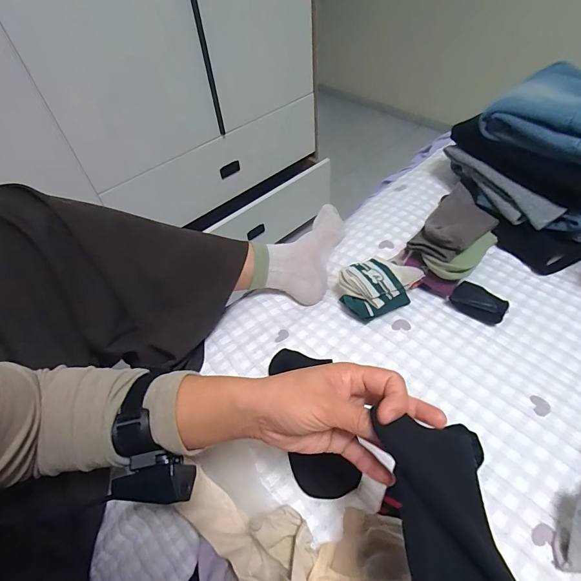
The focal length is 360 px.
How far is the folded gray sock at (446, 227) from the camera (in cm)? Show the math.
Opposite edges: (465, 187), (406, 250)
Actual size ≈ 13.1 cm
Size in the image = √((465 - 406)² + (250 - 187)²) = 86 px
Depth = focal length × actual size / size in the image = 360 × 13.1 / 86 = 54.8 cm
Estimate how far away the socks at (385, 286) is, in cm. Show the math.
Opposite edges: (338, 277), (424, 277)
Actual size ≈ 13.3 cm
Size in the image = 424 - 338 = 86 px
Depth = focal length × actual size / size in the image = 360 × 13.3 / 86 = 55.7 cm
